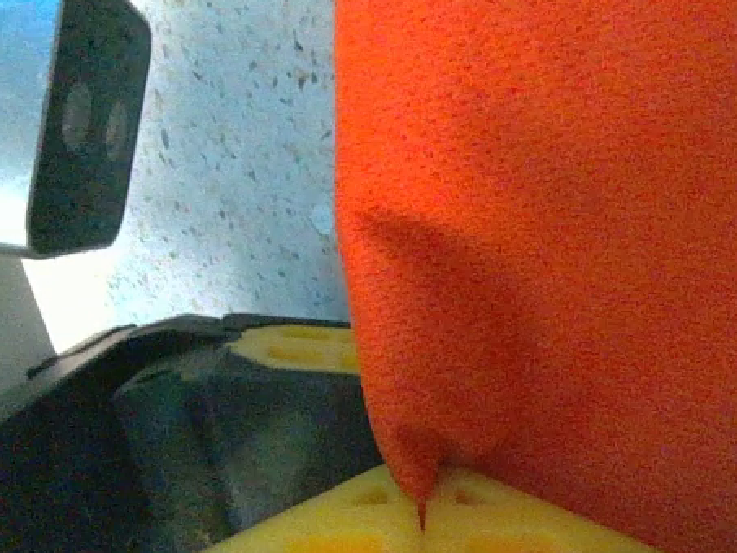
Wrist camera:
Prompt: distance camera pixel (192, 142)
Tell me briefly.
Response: 17.9 centimeters, roughly.

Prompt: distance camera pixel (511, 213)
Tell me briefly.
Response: 8.9 centimeters, roughly.

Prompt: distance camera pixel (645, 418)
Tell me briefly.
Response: 9.7 centimeters, roughly.

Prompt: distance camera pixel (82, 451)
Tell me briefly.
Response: 8.7 centimeters, roughly.

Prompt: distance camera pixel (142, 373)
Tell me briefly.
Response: 10.3 centimeters, roughly.

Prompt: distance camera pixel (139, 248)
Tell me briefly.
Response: 21.8 centimeters, roughly.

